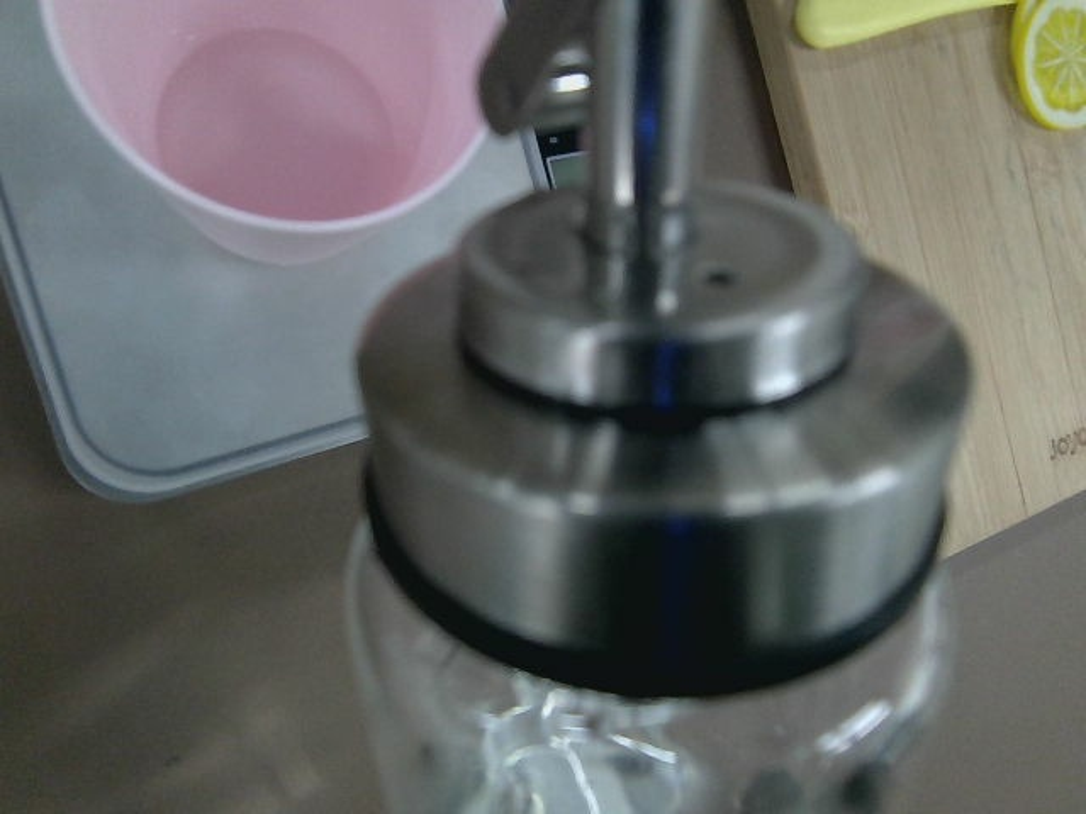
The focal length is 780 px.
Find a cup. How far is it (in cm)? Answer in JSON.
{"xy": [292, 126], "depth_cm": 20.8}
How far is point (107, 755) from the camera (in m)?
0.23
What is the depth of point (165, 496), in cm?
23.7
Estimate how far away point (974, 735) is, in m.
0.35
